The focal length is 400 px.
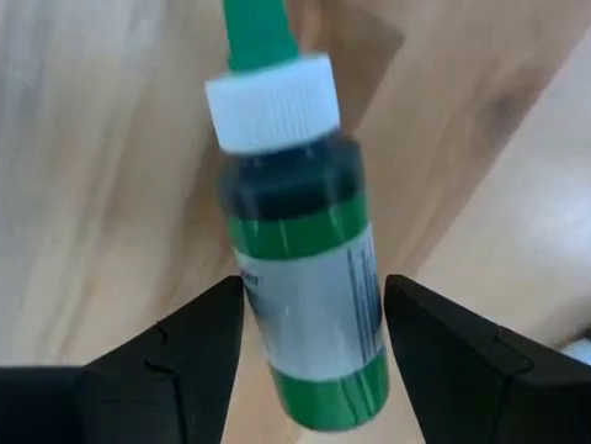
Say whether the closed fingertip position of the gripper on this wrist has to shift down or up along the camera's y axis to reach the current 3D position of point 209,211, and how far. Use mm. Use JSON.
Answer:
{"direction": "up", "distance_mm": 23}

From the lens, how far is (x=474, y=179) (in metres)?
0.125

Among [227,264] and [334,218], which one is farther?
[227,264]

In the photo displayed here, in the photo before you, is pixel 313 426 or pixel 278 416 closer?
pixel 313 426

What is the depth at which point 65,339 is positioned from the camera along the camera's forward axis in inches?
4.91

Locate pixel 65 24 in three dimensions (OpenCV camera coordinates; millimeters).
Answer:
(-53, -46, 90)

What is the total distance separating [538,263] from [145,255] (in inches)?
5.23

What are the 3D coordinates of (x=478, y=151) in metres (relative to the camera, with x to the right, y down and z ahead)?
(0.054, -0.021, 0.121)

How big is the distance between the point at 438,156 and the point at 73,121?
3.98 inches

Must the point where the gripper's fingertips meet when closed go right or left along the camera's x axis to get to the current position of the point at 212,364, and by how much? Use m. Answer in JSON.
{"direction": "left", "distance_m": 0.022}

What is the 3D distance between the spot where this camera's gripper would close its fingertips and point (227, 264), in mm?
31

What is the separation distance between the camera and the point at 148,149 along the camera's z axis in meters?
0.105

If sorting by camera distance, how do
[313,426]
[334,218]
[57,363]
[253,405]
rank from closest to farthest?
[334,218]
[313,426]
[57,363]
[253,405]

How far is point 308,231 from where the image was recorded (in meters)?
0.085

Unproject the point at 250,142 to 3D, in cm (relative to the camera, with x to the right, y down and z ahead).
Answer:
(-0.9, -1.6, 8.1)

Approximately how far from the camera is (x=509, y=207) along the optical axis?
131 millimetres

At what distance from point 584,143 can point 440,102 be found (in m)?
0.051

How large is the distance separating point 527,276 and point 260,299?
0.104 meters

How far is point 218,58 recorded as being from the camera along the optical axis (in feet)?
0.324

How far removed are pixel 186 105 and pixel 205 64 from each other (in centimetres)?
1.1

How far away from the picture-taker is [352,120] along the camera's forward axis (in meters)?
0.111

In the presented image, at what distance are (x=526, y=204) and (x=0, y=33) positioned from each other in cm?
15.4

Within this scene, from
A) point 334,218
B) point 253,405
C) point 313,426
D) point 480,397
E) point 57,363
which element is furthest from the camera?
point 253,405

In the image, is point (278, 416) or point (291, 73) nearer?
point (291, 73)

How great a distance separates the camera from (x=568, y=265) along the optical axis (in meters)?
0.146

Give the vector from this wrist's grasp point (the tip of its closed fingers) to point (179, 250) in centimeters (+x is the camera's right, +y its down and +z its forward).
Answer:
(-4.1, -1.1, 0.9)

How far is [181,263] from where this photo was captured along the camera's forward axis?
4.74 inches
